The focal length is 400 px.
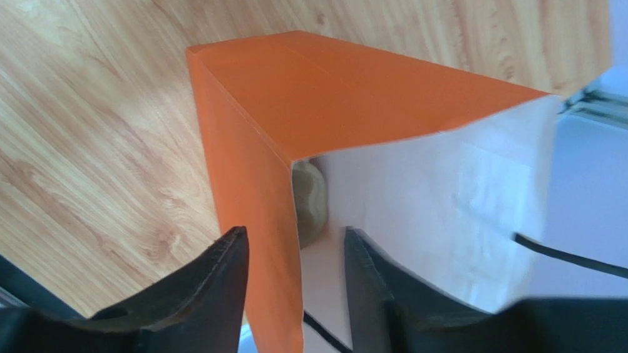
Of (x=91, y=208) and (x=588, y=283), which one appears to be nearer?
(x=91, y=208)

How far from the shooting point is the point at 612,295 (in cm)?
41.0

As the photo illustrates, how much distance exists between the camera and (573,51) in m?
0.52

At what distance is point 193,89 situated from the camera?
0.35 meters

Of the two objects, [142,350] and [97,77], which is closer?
[142,350]

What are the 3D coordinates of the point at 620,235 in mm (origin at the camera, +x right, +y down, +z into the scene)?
(334, 64, 451)

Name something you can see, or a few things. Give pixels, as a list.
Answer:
- bag (293, 237)

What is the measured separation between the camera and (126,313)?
0.07 meters

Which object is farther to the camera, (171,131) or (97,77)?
(171,131)

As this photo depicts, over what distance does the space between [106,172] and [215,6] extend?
7.03 inches

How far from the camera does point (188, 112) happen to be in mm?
371

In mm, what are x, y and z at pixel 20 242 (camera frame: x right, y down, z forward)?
(-272, 61, 357)

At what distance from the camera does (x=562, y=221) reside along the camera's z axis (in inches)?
19.47

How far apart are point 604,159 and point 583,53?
0.14 meters

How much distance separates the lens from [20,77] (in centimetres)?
31.0

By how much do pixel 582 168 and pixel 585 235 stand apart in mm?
112

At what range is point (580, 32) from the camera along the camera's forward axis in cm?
51.1

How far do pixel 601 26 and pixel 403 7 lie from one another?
289mm
